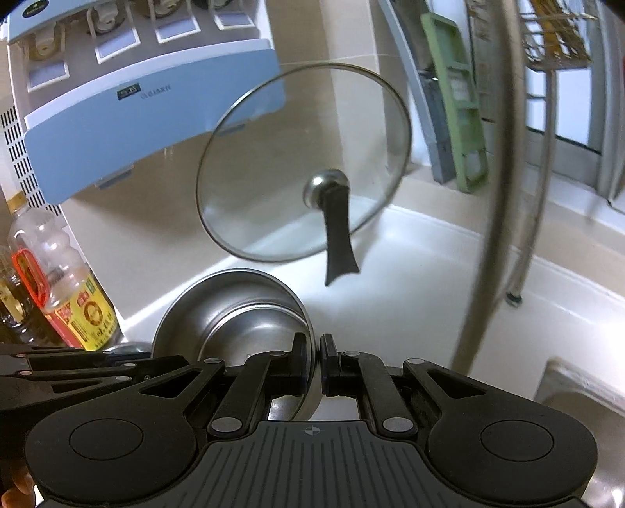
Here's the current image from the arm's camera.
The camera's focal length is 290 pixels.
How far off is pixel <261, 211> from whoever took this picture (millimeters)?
Pixel <261, 211> sits about 456 mm away.
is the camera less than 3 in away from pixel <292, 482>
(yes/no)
yes
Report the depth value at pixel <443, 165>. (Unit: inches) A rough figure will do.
Estimated at 16 in.
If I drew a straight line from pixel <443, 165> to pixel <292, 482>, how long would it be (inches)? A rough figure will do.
Around 19 in, point to point.
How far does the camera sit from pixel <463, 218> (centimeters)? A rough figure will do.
It's about 41 cm away.
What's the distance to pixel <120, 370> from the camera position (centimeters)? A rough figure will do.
Roughly 12 cm.
